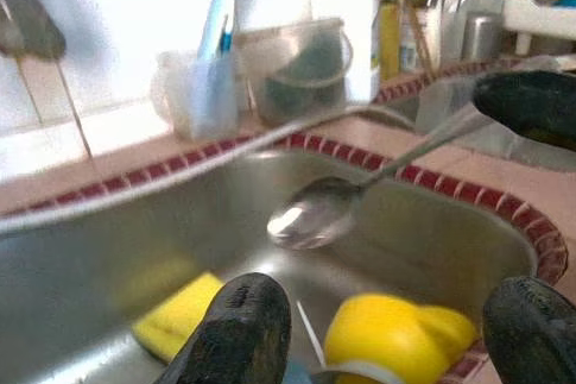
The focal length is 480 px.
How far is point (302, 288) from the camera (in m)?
0.52
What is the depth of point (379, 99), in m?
0.60
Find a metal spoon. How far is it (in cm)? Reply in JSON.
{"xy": [318, 214], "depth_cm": 31.4}
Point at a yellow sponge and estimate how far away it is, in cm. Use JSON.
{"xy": [165, 327], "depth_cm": 43.4}
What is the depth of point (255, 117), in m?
0.49
